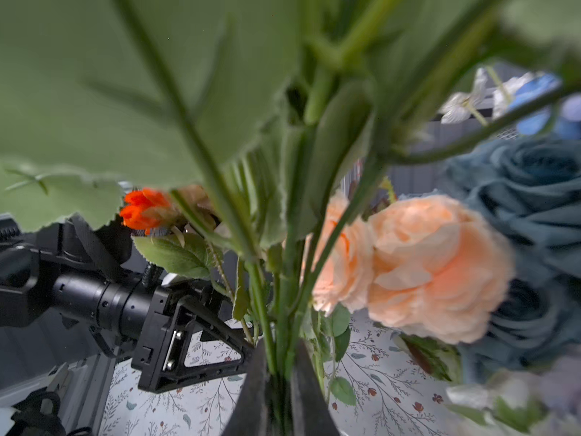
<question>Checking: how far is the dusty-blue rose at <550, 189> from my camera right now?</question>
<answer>Roughly 11.8 cm</answer>
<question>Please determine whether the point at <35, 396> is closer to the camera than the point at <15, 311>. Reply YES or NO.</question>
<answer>NO</answer>
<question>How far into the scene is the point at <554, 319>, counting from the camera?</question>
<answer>Roughly 12.7 cm</answer>
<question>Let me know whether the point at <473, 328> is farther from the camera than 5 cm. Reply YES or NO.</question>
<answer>YES</answer>
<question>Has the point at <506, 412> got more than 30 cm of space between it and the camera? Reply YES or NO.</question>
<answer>NO</answer>
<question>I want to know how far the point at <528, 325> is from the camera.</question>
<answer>Roughly 13.0 cm</answer>
